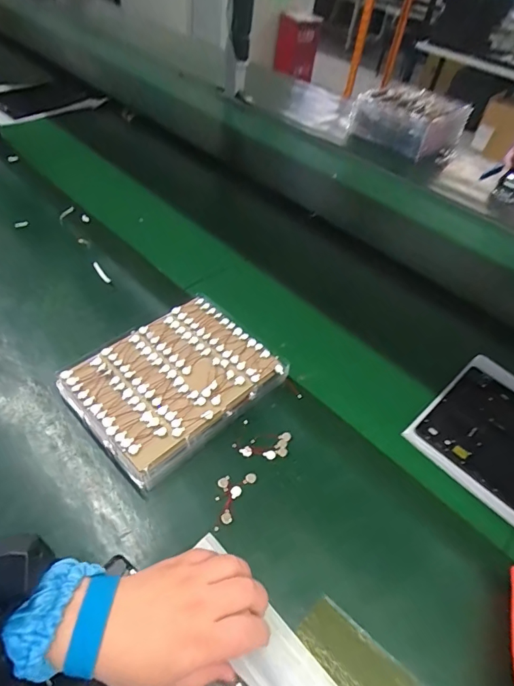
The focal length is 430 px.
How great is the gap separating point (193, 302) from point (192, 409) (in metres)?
0.163

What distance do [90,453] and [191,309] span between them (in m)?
0.212

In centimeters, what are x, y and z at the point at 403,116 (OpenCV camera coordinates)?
(35.8, -55.2, 105.3)

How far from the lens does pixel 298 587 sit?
37.6 centimetres

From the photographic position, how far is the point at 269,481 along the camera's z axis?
17.49 inches

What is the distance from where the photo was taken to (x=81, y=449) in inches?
17.64

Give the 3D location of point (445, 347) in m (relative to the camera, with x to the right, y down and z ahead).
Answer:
(0.364, 0.009, 0.831)

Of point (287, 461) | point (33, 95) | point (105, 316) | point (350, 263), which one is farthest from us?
point (33, 95)

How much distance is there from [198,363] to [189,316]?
0.254 ft

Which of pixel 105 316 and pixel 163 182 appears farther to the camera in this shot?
pixel 163 182

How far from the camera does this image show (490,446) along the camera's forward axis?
0.502 metres

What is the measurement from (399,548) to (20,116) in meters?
1.183

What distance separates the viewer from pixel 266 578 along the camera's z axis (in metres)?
0.379

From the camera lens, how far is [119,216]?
1.268 metres

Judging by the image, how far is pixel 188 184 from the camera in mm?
1404

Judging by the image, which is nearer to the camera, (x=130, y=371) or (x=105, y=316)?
(x=130, y=371)

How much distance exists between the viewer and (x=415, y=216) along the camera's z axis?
4.001 ft

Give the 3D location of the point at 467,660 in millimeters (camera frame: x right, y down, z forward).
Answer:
(173, 261, 355)

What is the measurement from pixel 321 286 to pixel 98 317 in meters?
0.453

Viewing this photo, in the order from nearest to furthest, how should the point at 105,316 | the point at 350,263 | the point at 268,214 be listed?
the point at 105,316
the point at 350,263
the point at 268,214

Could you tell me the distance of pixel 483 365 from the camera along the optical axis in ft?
1.891

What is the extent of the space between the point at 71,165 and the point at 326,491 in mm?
1131

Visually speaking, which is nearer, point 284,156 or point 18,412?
point 18,412
